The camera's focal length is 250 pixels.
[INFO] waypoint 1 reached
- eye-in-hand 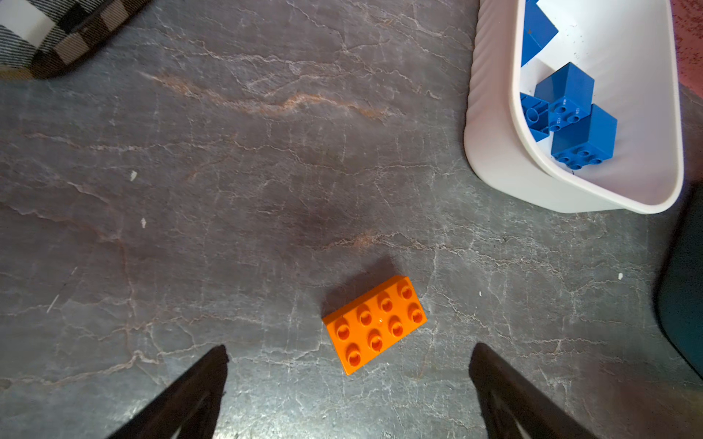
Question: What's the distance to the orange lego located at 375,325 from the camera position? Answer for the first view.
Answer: 16.0 cm

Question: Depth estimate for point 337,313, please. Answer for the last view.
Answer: 16.5 cm

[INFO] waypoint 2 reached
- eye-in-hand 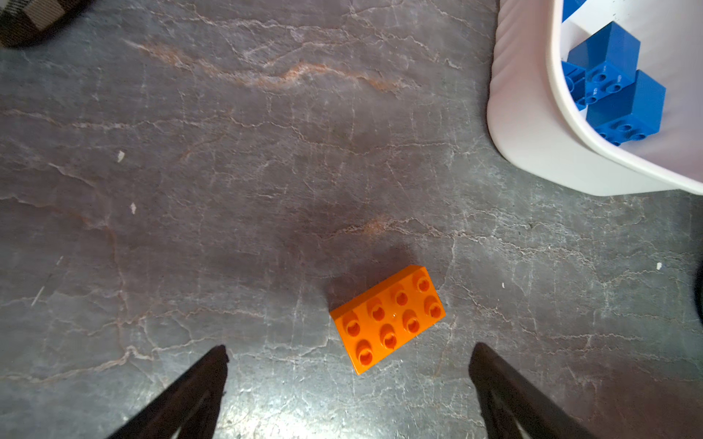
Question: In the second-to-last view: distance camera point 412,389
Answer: 17.9 cm

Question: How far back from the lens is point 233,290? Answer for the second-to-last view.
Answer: 16.0 cm

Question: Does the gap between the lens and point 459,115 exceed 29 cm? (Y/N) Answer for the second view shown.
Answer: N

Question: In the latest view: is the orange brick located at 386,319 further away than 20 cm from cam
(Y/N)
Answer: N

